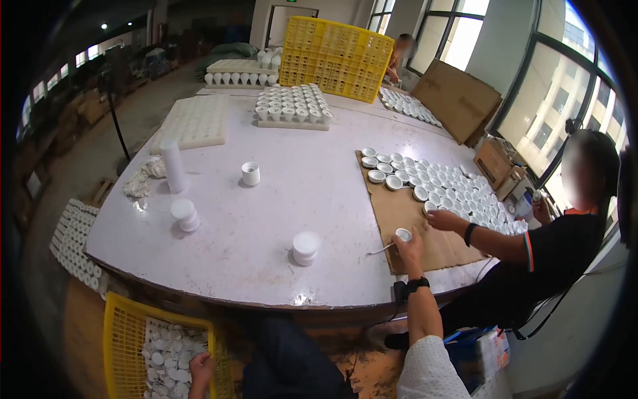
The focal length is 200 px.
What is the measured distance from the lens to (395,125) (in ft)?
4.422

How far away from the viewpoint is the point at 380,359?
0.934m

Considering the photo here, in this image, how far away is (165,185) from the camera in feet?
1.851

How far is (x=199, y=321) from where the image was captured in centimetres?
57.1

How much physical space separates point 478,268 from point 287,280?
30.35 inches

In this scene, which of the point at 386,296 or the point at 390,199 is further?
the point at 390,199

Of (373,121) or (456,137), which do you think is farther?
(456,137)

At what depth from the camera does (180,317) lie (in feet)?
1.973

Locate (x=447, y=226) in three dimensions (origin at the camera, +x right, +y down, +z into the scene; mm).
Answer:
(413, 99, 583)

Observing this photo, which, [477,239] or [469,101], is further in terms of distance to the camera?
[469,101]

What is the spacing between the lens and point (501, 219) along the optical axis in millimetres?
875

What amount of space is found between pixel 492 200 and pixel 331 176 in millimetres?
1077

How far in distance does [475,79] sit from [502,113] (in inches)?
17.53

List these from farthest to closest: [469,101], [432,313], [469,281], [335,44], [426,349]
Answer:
[469,101] > [335,44] > [469,281] > [432,313] > [426,349]

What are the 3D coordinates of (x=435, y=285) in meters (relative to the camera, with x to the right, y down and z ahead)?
(0.373, 0.296, 0.557)

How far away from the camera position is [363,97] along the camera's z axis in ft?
4.992

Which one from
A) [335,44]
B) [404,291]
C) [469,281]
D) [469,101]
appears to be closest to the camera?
[404,291]

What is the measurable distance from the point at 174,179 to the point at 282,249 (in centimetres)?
40.2

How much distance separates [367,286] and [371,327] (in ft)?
2.646

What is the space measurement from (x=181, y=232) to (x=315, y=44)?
1471 millimetres

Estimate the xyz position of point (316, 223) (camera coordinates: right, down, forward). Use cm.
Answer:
(-2.3, 8.4, 62.2)

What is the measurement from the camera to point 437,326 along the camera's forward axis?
0.327 metres

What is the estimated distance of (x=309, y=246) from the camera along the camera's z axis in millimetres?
503
